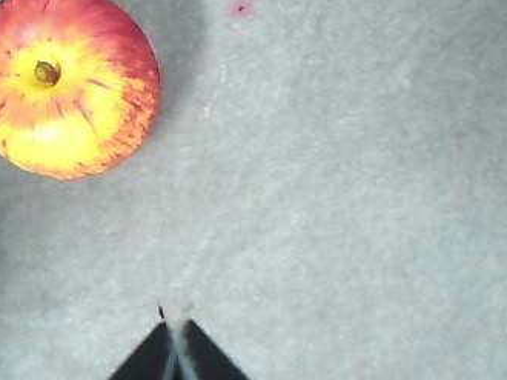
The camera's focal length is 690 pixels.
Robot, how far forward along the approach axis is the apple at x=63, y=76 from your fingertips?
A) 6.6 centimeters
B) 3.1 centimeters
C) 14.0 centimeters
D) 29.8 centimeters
C)
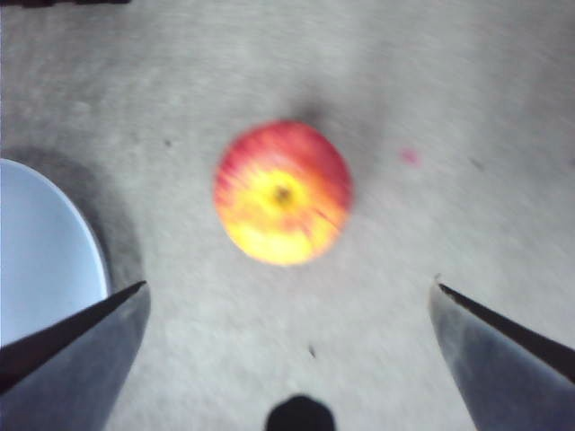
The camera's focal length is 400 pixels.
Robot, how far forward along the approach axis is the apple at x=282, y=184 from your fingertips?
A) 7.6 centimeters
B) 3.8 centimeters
A)
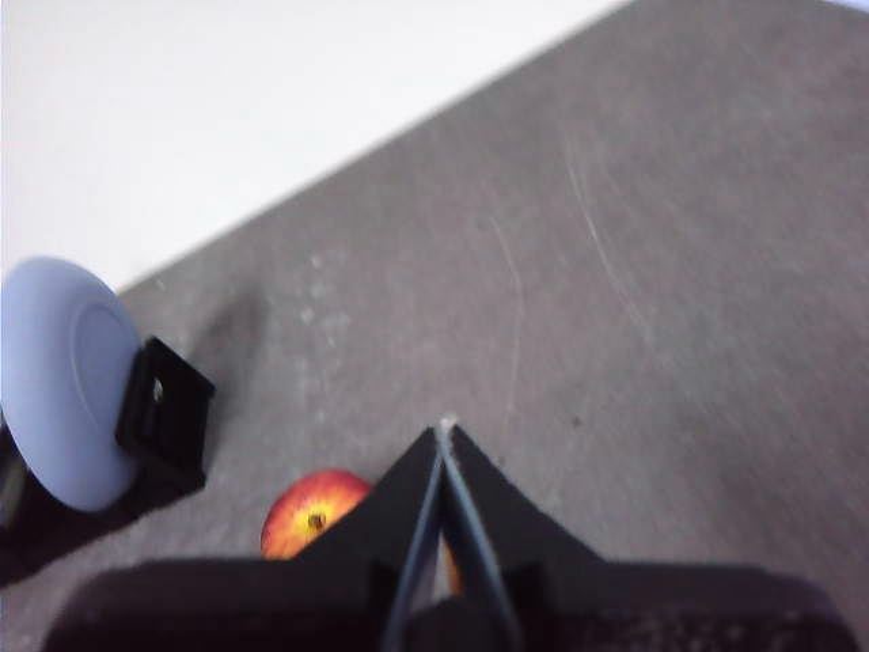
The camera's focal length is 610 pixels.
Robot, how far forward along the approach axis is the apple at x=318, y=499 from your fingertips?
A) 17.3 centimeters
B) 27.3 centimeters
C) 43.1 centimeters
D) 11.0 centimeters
A)
